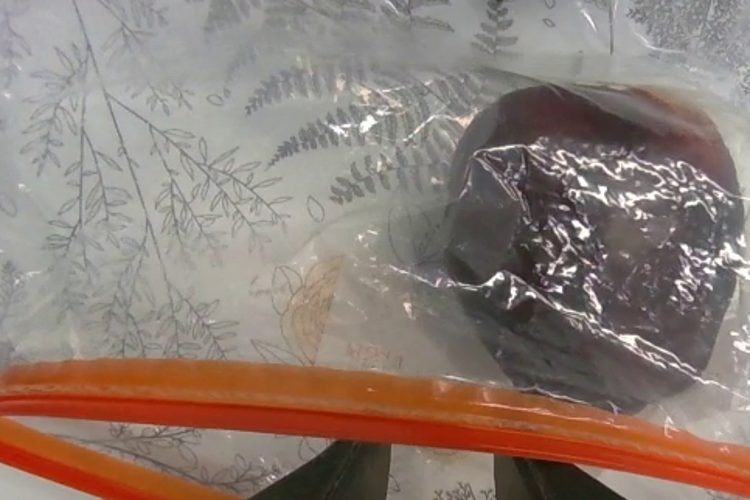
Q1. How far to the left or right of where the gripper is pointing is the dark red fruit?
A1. 1.5 inches right

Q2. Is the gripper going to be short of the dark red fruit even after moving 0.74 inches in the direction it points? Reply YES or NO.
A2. YES

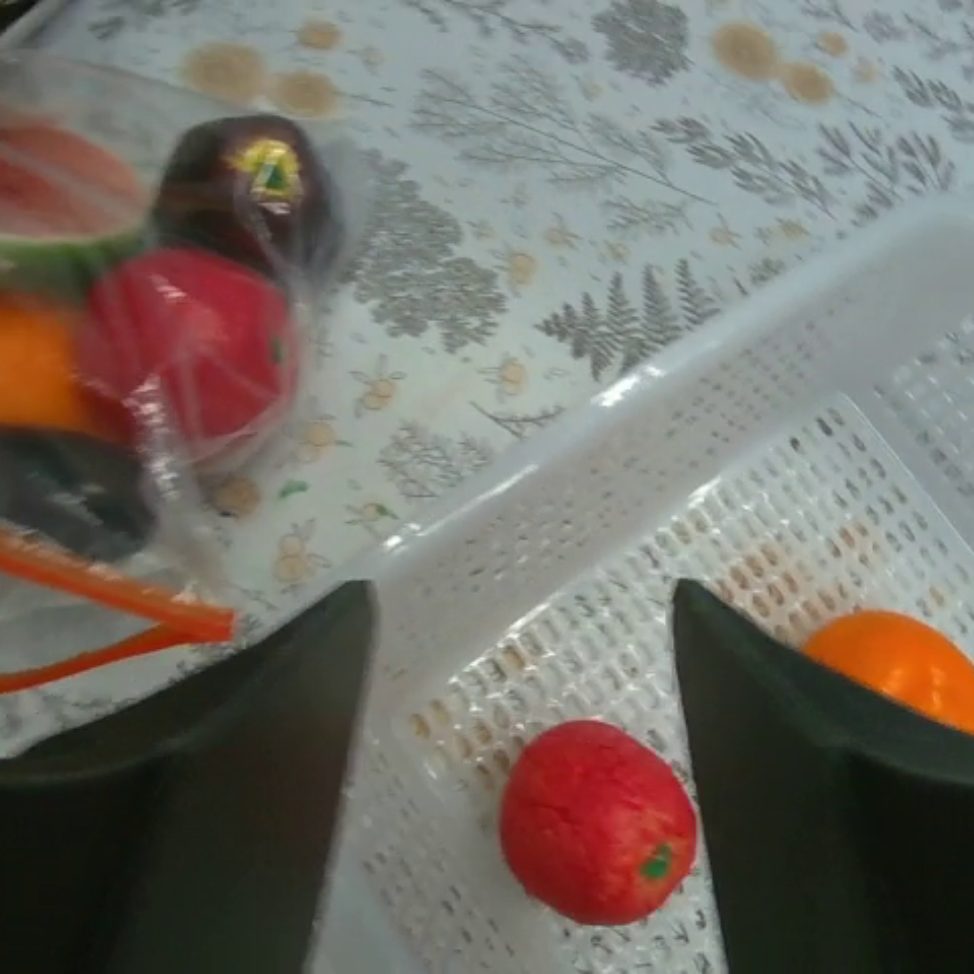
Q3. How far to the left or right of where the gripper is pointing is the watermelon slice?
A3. 6.5 inches left

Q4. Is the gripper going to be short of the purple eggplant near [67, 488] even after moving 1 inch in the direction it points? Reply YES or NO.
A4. YES

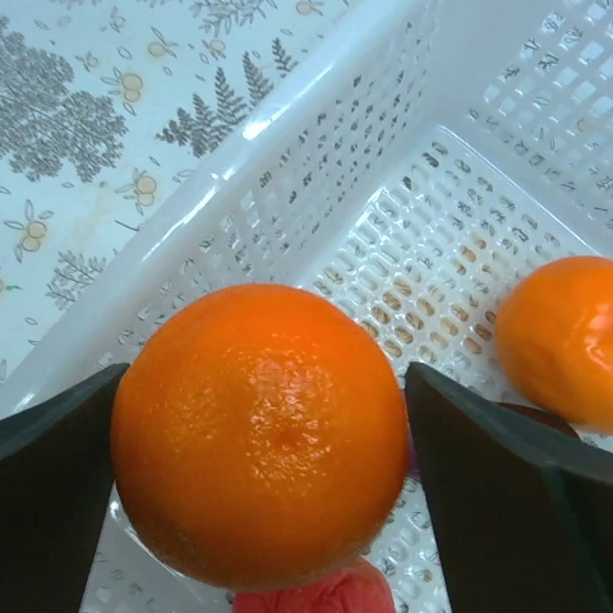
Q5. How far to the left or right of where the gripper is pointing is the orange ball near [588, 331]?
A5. 5.3 inches right

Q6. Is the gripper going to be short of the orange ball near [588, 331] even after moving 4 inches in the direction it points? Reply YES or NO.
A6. NO

